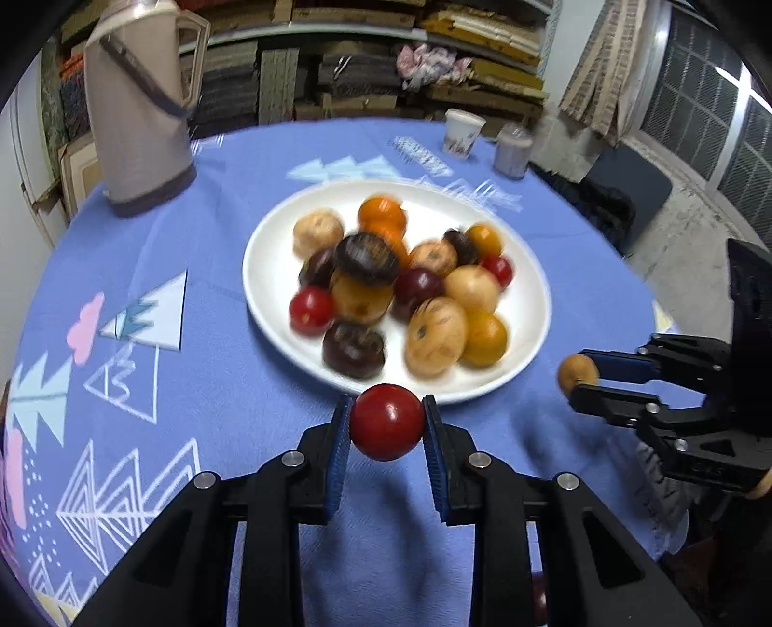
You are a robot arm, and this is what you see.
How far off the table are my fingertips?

The tips are 5.8 centimeters up.

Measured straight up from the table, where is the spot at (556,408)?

It's 0.0 centimeters up.

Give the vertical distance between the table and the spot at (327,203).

Its height is 2.3 centimeters.

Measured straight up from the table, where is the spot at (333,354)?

It's 3.3 centimeters up.

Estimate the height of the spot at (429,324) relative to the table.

Its height is 4.4 centimeters.

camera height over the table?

The camera is at 18.3 centimeters.

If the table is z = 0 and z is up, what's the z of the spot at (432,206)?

Its height is 1.8 centimeters.

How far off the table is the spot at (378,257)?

It's 6.4 centimeters up.

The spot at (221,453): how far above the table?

Its height is 0.0 centimeters.

